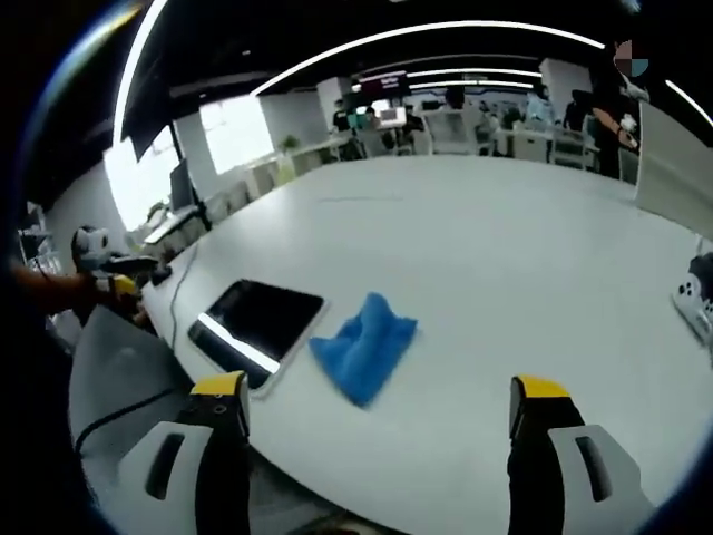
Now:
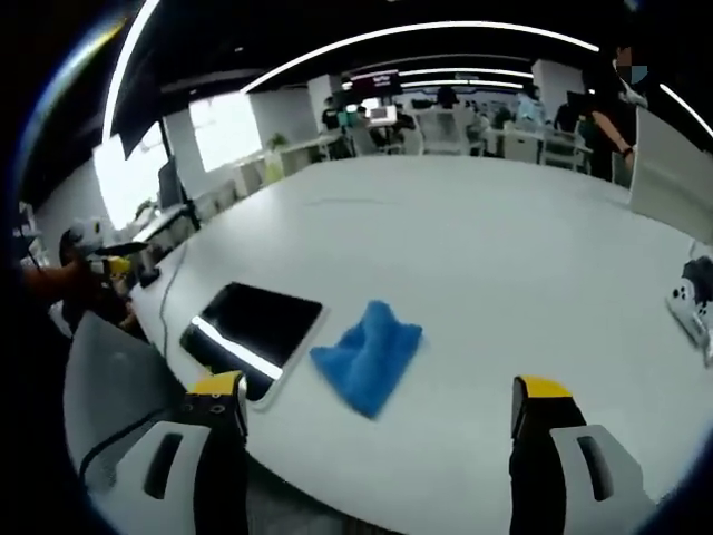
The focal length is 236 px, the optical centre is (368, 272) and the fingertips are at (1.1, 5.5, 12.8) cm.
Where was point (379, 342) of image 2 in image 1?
[374, 333]
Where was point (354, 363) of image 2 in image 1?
[350, 354]
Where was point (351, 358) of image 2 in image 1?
[347, 348]
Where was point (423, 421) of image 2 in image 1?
[416, 413]
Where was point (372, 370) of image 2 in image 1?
[367, 360]
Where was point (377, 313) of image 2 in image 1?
[374, 306]
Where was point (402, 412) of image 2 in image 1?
[397, 404]
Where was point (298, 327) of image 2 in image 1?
[299, 320]
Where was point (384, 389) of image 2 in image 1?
[379, 379]
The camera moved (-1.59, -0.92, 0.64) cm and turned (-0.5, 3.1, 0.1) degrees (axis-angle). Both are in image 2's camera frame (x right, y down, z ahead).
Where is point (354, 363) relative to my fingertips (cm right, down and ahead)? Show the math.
Same point in image 1: (350, 354)
Lens distortion: small
With the camera's turn undone = (350, 354) rotated by (0.5, -3.1, -0.1) degrees = (337, 352)
Disparity in x = 337 - 354 = -17 px
Pixels from centre = 337 - 368 = -31 px
Depth = (focal length * move right - pixels from centre * move ahead) / disparity = (236 * (-1.59) - (-31) * 0.64) / (-17) = (-375.24 - (-19.84)) / (-17) = -355.4 / (-17) = 20.9 cm
Right of the camera ~ -1.3 cm
Down from the camera ~ 8.5 cm
Offset = (right, down, depth) - fingertips = (-1.3, 8.5, 20.9) - (1.1, 5.5, 12.8) = (-2.4, 3.0, 8.1) cm
If I closed now, would that point be between the fingertips? no
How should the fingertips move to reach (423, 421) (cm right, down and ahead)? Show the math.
Same point in image 1: (416, 413)
Lens distortion: too large to triangulate
Estimated depth ~ 17.1 cm
Right of the camera ~ 4.8 cm
Down from the camera ~ 13.0 cm
Offset = (right, down, depth) - fingertips = (4.8, 13.0, 17.1) - (1.1, 5.5, 12.8) = (3.7, 7.5, 4.3) cm
If I closed now, would that point be between the fingertips? no
